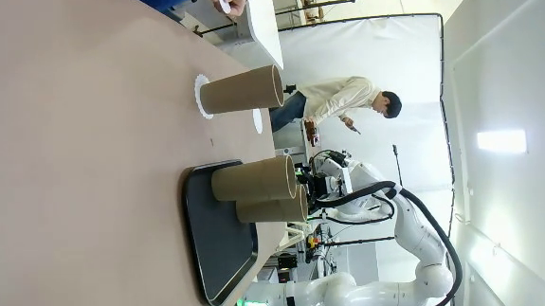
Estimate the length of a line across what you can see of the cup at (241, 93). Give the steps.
Actual size ≈ 7.0 cm
Endpoints: (239, 74), (243, 109)
Size in the image = √((243 − 239)² + (109 − 74)²) = 35 px
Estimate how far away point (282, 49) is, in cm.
297.4
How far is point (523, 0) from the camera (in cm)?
182.4
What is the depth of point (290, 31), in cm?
288.3
